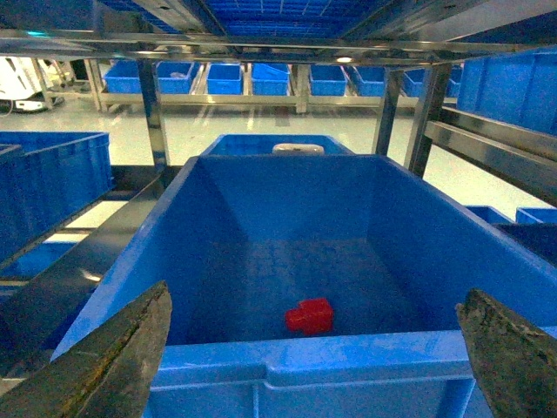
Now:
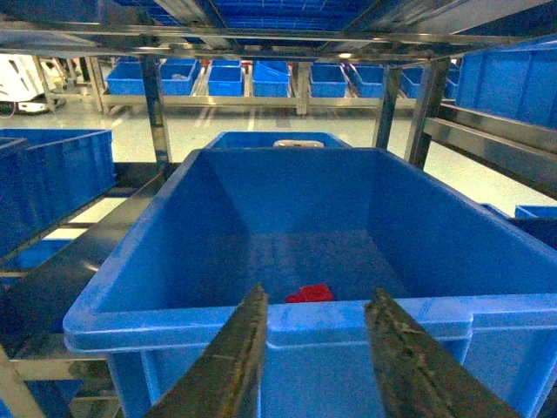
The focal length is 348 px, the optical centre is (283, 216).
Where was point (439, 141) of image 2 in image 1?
[440, 145]
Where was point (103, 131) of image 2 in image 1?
[100, 133]
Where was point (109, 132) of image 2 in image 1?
[106, 135]
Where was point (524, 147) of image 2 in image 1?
[527, 154]
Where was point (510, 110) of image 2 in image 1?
[512, 114]
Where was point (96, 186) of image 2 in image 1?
[93, 191]
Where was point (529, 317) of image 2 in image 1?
hidden
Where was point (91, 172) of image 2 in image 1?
[88, 176]
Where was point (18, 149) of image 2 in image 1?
[13, 156]
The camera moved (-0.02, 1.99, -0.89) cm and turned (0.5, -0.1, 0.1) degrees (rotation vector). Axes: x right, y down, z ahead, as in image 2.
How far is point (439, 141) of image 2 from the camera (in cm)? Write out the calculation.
Same point in image 1: (440, 145)
Lens distortion: small
Corrected for the turn = (440, 145) rotated by (-0.5, 0.1, -0.1) degrees = (440, 148)
Shift in y = 148 - 141 = 7 px, too small to triangulate
Estimated depth ~ 96.8 cm
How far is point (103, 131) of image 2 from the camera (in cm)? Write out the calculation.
Same point in image 1: (100, 133)
Lens distortion: small
Corrected for the turn = (100, 133) rotated by (-0.5, 0.1, -0.1) degrees = (101, 137)
Shift in y = 137 - 131 = 6 px, too small to triangulate
Estimated depth ~ 98.4 cm
